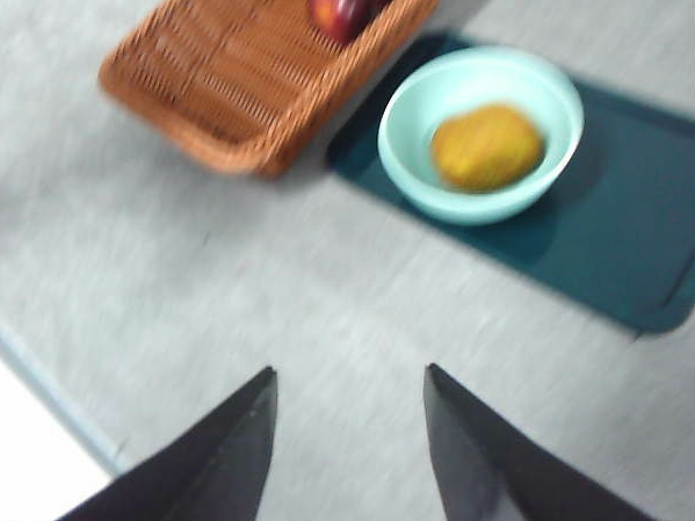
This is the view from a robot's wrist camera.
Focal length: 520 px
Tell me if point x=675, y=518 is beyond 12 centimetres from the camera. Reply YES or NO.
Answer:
YES
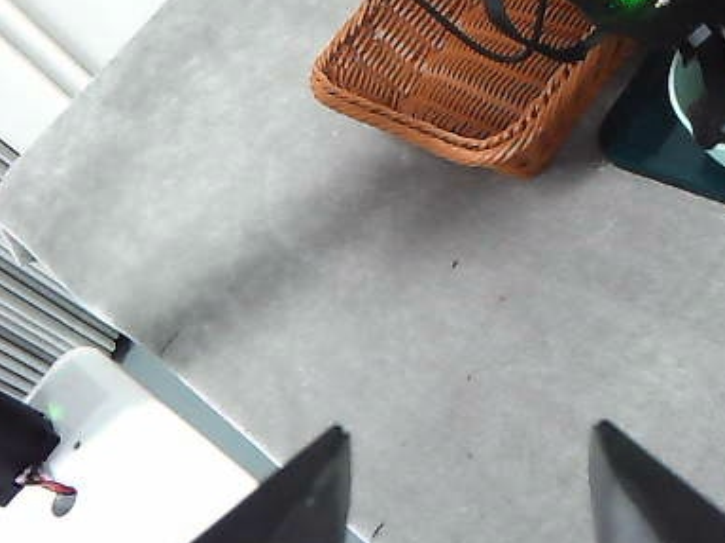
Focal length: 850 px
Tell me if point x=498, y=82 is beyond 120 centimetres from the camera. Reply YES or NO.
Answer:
NO
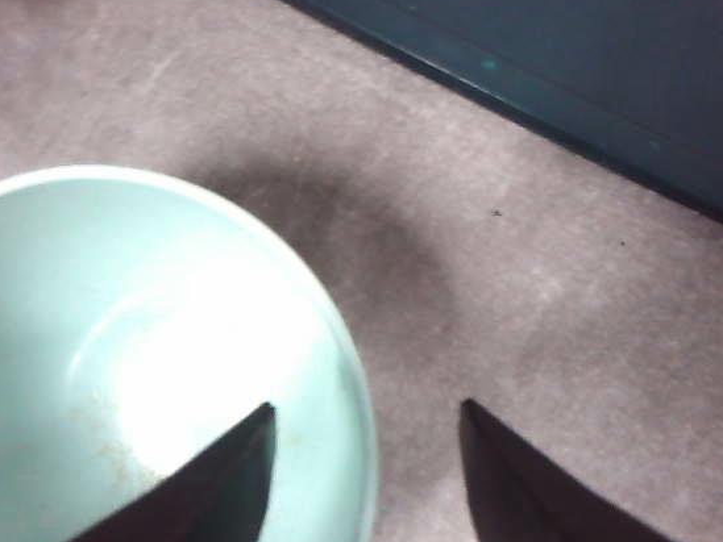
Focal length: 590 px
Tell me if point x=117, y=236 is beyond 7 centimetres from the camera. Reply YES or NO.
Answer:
YES
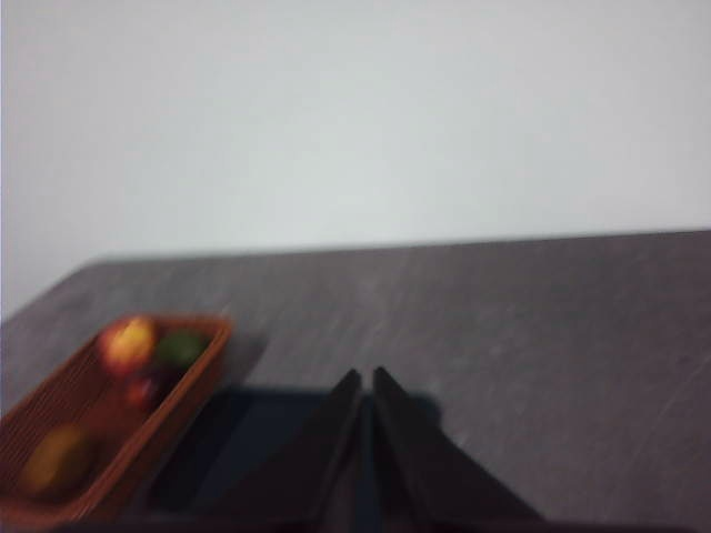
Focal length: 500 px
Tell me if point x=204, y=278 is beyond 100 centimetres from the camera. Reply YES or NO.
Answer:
NO
